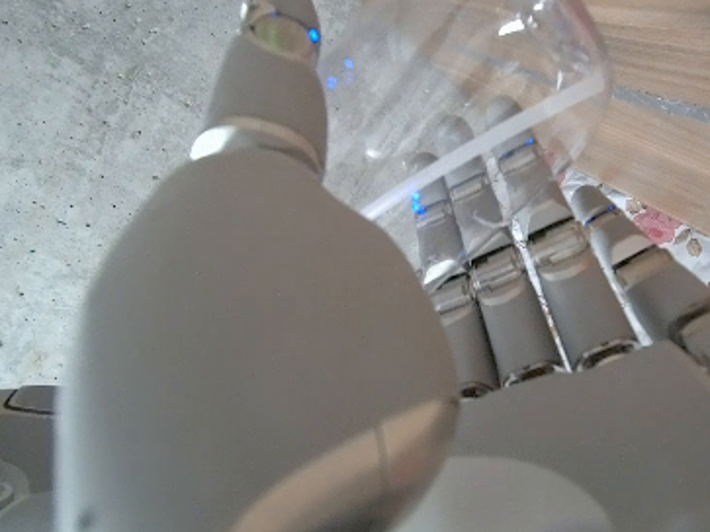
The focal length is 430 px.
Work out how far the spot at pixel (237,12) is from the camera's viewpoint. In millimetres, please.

672 millimetres

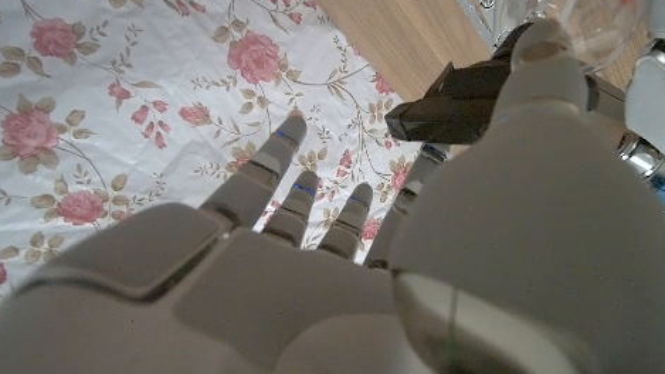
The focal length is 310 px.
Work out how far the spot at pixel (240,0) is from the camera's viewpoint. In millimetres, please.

515 millimetres

